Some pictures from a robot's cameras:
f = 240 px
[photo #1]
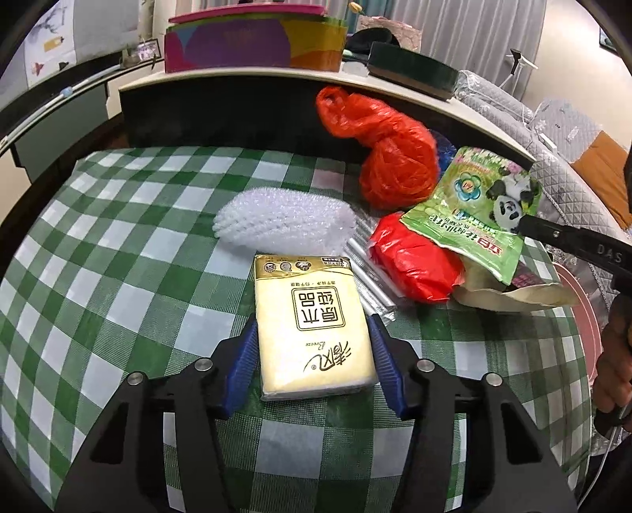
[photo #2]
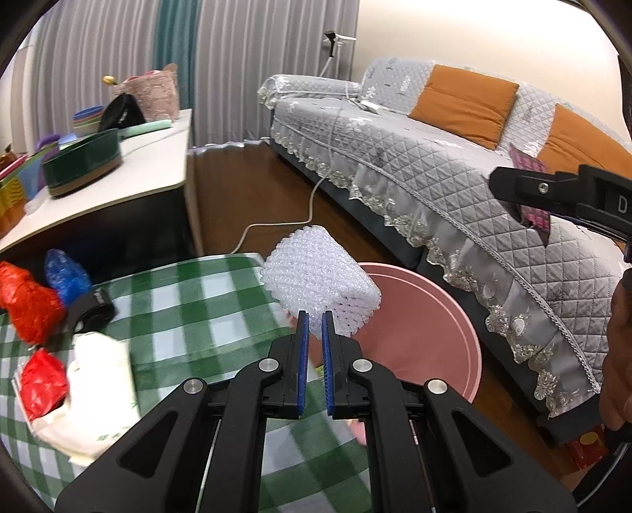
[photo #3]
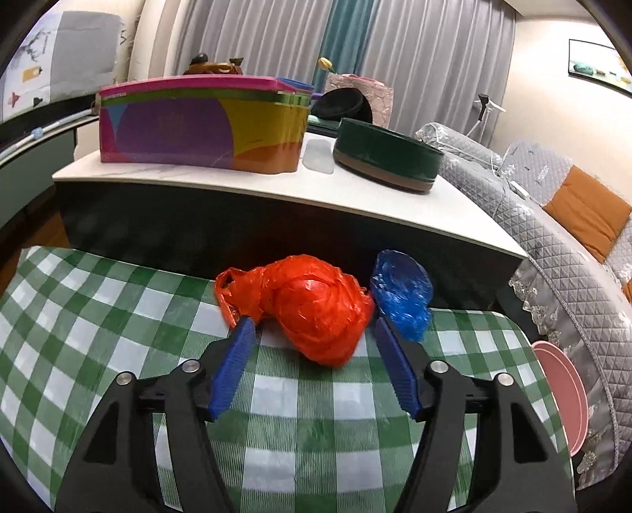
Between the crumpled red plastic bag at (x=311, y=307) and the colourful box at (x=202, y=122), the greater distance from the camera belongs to the colourful box.
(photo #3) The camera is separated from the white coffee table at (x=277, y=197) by 7.0 inches.
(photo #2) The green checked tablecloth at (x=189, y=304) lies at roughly 8.5 inches from the camera.
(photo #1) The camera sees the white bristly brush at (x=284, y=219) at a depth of 5.6 inches.
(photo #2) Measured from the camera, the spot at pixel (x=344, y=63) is 65.5 inches away.
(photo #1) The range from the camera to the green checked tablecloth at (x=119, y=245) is 6.0 inches.
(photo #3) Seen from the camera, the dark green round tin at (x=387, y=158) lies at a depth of 9.3 inches.
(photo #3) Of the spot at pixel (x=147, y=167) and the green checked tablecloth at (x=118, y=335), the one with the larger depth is the spot at pixel (x=147, y=167).
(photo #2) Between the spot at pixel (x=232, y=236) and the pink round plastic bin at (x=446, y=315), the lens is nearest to the pink round plastic bin at (x=446, y=315).
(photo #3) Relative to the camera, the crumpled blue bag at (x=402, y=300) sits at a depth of 7.5 inches.
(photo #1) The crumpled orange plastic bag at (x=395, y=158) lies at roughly 6.7 inches from the camera.
